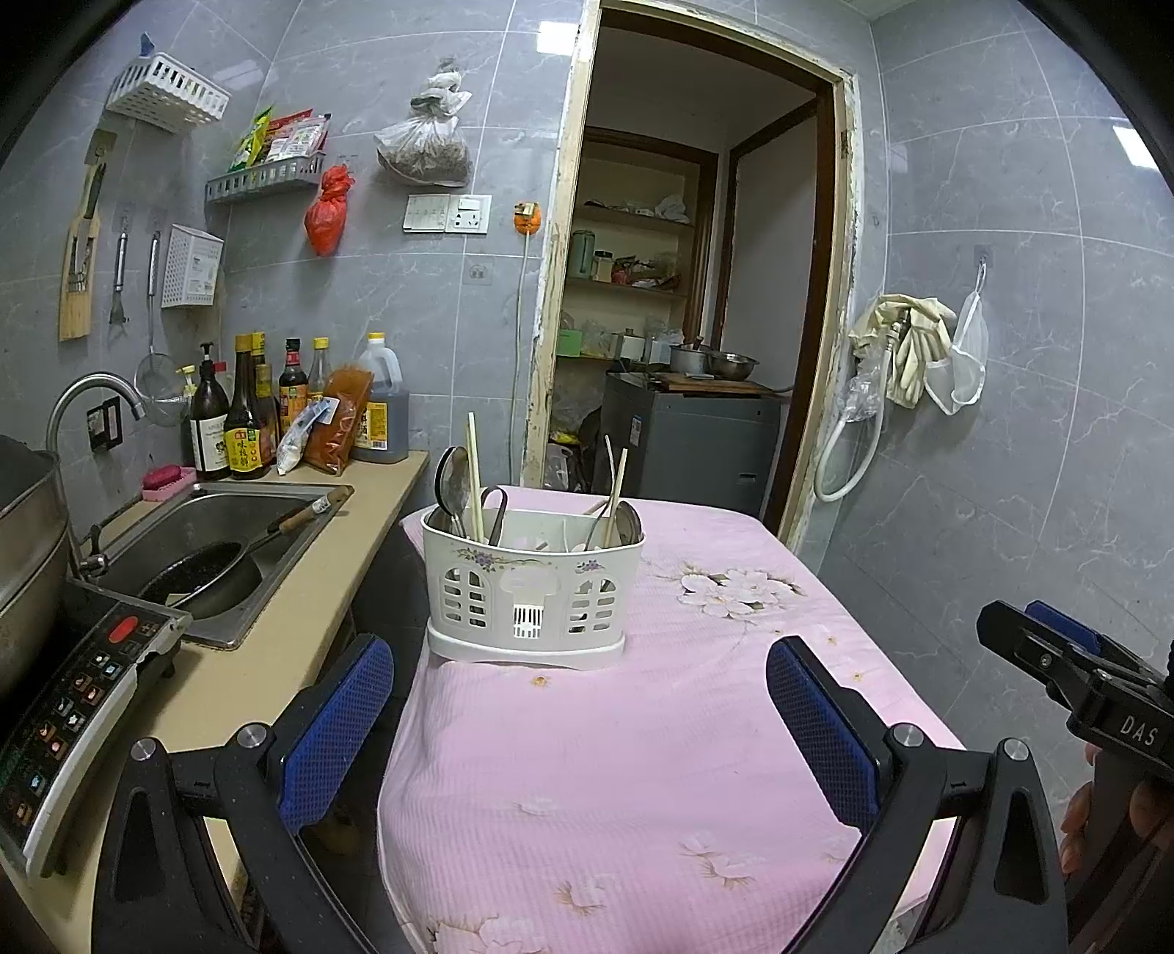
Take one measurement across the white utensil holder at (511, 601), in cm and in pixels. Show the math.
True span: about 17.2 cm
Edge pixels: (427, 580), (628, 595)
Span in the image = sqrt((628 - 427)^2 + (595 - 580)^2) = 202 px
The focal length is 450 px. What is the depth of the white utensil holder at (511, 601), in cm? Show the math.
Distance = focal length * true span / span in the image = 450 * 17.2 / 202 = 38.3 cm
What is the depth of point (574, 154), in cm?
71.7
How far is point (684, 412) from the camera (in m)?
1.333
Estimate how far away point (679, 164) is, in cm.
174.5
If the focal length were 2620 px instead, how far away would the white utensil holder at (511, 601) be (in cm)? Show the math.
Distance = focal length * true span / span in the image = 2620 * 17.2 / 202 = 223.1 cm
